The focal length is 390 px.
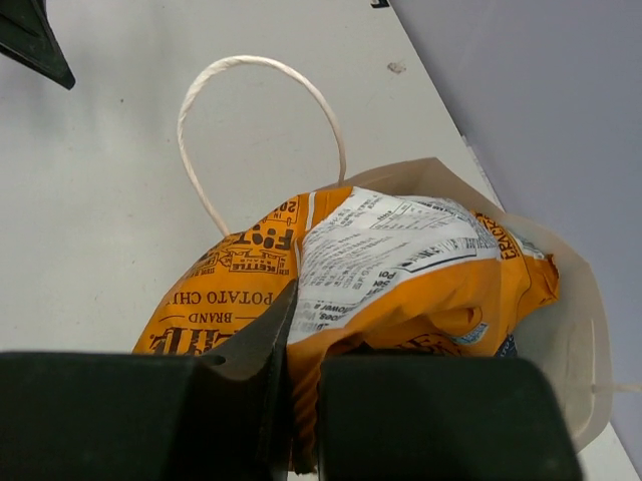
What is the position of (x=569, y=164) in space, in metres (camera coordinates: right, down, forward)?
(0.286, -0.094, 0.448)

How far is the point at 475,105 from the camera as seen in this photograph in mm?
581

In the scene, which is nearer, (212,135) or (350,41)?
(212,135)

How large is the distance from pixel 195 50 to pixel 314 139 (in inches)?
10.31

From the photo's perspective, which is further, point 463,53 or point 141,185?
point 463,53

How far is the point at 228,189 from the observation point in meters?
0.537

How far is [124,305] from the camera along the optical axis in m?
0.460

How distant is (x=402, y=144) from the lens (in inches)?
23.45

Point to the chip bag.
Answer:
[381, 271]

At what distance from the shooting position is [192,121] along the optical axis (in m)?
0.580

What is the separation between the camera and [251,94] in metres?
0.612

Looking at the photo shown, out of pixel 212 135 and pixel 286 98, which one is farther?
pixel 286 98

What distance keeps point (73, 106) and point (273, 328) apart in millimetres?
634

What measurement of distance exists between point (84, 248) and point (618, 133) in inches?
23.96

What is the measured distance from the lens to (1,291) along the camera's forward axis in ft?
1.488

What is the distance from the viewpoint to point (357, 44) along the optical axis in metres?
0.681

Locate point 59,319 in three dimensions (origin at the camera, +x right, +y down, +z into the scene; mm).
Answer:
(-301, 84, 446)

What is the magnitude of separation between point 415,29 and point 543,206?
39.4cm
